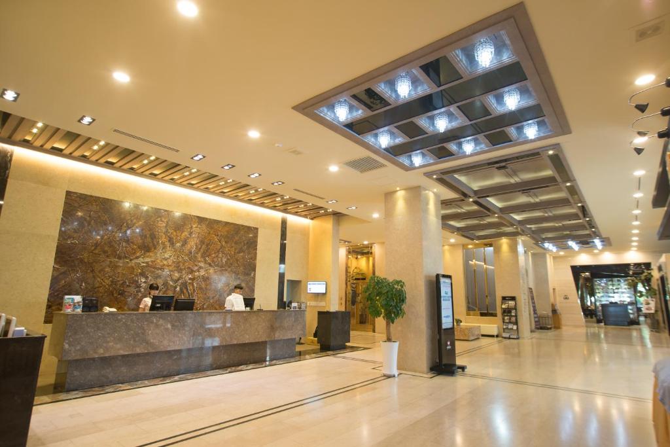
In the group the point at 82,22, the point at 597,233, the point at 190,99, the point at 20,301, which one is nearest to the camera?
the point at 82,22

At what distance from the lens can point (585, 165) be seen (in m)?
6.38

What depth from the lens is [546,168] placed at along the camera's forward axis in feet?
22.9

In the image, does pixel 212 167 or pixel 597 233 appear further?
pixel 597 233

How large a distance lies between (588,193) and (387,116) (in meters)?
5.82

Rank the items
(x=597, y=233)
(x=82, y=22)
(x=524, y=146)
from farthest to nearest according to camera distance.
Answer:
(x=597, y=233), (x=524, y=146), (x=82, y=22)

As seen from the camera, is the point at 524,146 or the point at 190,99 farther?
the point at 524,146

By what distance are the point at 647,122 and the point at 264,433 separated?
247 inches

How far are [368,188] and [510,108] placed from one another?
3792 millimetres

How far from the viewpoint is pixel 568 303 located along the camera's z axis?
20281mm

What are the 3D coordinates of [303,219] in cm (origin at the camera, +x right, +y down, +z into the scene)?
(-116, -14, 1291)

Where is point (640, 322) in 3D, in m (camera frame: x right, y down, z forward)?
(19.42, 6.28, 22.47)

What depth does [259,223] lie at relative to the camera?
37.4 feet

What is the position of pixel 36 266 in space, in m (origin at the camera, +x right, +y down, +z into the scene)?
(-5.95, 0.86, 7.03)

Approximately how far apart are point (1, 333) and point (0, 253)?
4.83m

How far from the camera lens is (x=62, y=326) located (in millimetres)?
5301

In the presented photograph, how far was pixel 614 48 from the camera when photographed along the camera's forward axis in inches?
135

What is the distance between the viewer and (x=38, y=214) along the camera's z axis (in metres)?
7.18

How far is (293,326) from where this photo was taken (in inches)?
331

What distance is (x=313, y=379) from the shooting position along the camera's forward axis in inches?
251

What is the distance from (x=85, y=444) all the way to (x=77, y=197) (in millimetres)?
5977

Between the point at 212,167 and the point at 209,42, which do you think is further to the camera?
the point at 212,167

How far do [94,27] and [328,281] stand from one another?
31.7ft
